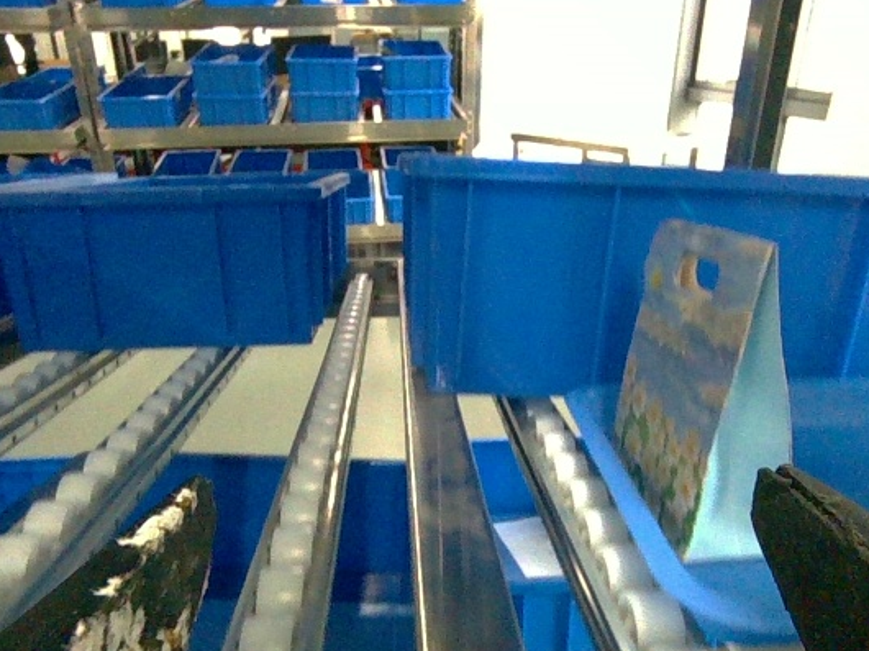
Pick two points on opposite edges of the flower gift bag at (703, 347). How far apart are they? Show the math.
Real size ~ 16.2 cm
Opposite edges: (703, 227), (703, 558)
Size in pixels = 558 - 227 = 331 px
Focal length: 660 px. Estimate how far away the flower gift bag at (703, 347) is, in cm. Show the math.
Depth = focal length * real size / size in pixels = 660 * 16.2 / 331 = 32.3 cm
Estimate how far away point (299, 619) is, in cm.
30.0
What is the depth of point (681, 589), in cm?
25.6
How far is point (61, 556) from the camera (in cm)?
36.9
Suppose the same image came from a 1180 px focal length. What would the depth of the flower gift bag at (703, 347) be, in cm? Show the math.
Depth = focal length * real size / size in pixels = 1180 * 16.2 / 331 = 57.8 cm
